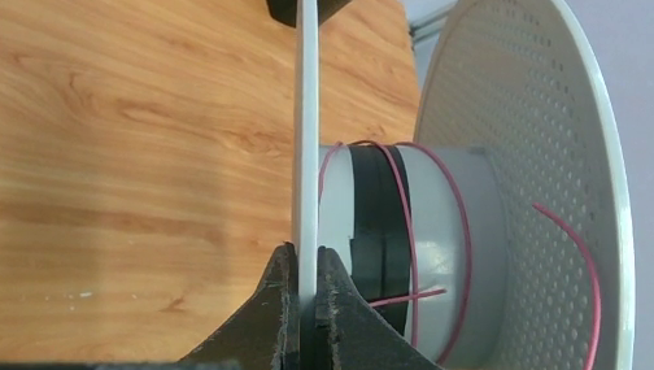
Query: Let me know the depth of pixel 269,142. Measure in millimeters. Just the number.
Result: 580
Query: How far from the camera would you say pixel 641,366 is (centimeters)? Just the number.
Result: 74.4
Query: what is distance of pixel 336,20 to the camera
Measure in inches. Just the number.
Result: 30.1
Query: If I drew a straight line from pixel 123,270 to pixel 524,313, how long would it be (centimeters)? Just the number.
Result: 32.1
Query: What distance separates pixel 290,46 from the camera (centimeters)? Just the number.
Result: 65.9
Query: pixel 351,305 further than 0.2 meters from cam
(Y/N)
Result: N
